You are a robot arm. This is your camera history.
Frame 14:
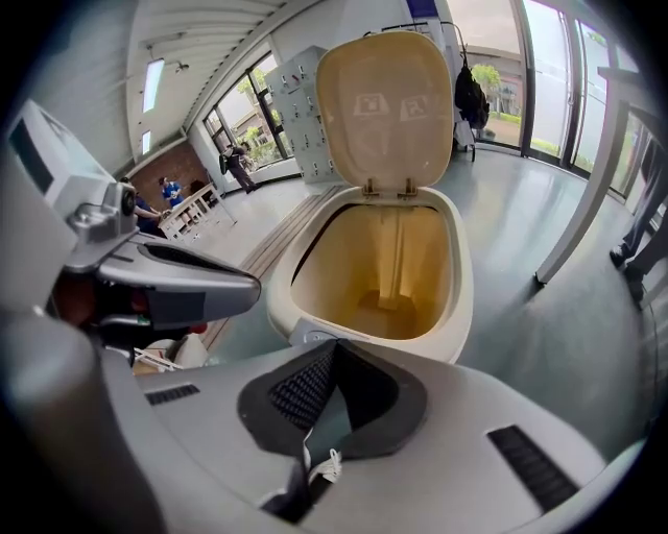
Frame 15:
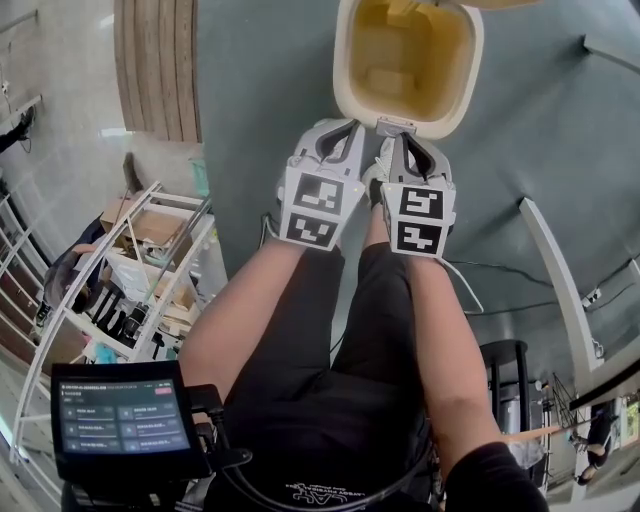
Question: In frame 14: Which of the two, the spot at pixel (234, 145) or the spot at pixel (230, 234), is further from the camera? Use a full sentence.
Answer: Looking at the spot at pixel (234, 145) and the spot at pixel (230, 234), the one further back is the spot at pixel (234, 145).

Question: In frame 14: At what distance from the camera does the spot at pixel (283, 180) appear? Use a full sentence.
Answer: Along the camera's viewing axis, the spot at pixel (283, 180) is 3.11 m out.

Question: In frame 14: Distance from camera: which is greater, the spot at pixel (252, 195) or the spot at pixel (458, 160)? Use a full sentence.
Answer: Of the spot at pixel (252, 195) and the spot at pixel (458, 160), the one farther from the camera is the spot at pixel (252, 195).

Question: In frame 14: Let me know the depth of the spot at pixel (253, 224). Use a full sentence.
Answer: Looking through the camera, the spot at pixel (253, 224) is about 2.01 m away.

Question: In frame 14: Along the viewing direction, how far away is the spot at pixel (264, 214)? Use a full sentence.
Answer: Seen from the camera, the spot at pixel (264, 214) lies at a depth of 2.12 m.

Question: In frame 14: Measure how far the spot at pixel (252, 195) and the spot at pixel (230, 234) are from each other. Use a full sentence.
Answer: The distance of the spot at pixel (252, 195) from the spot at pixel (230, 234) is about 1.59 m.

